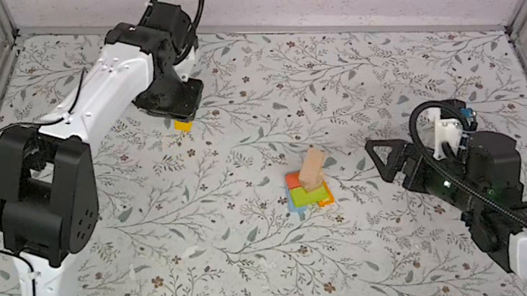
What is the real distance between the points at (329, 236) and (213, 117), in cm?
32.8
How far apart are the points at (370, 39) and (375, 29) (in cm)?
5.0
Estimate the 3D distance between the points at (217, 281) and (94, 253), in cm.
21.3
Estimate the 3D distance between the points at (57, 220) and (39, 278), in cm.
8.4
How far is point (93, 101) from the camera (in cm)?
59.6
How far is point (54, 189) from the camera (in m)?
0.533
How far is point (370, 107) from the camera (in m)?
1.106
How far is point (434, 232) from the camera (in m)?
0.928
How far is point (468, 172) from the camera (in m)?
0.711
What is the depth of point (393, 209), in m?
0.957
